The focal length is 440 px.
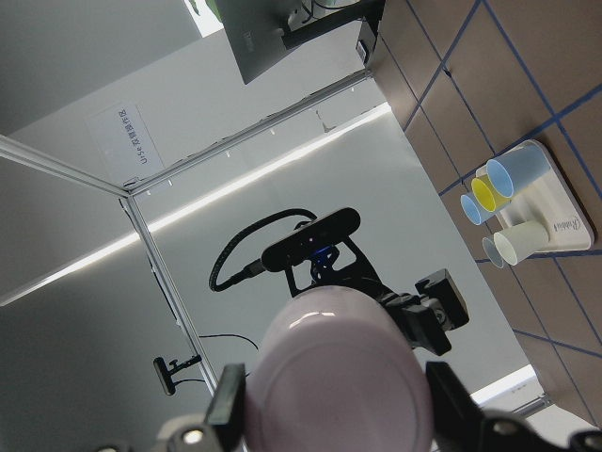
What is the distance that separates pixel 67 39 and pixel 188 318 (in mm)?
2302

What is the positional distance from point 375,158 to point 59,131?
1.972m

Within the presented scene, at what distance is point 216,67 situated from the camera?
2744mm

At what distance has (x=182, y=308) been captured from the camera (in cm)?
148.6

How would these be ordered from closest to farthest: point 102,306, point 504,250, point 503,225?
point 504,250 → point 503,225 → point 102,306

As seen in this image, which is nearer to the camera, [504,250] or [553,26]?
[553,26]

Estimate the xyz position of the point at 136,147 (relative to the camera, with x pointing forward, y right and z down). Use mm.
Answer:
(2716, -1031, -488)

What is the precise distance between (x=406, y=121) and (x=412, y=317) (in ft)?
4.046

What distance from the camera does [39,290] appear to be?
2.578 metres

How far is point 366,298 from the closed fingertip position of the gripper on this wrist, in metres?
0.035

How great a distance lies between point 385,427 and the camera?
0.484 ft

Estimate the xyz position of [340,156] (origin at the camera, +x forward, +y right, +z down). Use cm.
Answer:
(256.5, 21.7, -40.6)

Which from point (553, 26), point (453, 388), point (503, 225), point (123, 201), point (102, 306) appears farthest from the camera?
point (102, 306)

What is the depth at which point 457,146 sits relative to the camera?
1097 mm

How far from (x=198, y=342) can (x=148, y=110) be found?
5.869 feet

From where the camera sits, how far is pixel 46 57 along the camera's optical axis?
2.791 m

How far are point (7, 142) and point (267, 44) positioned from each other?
0.734 meters

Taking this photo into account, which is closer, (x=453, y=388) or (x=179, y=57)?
(x=453, y=388)

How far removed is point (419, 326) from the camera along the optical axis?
0.204 m

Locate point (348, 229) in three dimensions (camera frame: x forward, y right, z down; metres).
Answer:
(0.337, 0.035, 0.002)

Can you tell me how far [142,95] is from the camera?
2745mm

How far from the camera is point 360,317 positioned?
0.155m

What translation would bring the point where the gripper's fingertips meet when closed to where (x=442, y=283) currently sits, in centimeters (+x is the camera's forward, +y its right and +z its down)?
(8.3, 6.6, -2.6)

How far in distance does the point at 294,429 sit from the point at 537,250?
904mm

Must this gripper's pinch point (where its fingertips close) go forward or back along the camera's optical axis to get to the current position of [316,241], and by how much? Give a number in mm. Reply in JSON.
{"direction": "forward", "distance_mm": 177}

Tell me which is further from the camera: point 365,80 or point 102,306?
point 102,306

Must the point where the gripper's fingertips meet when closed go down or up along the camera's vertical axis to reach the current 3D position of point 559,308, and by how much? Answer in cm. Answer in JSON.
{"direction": "down", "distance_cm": 13.1}
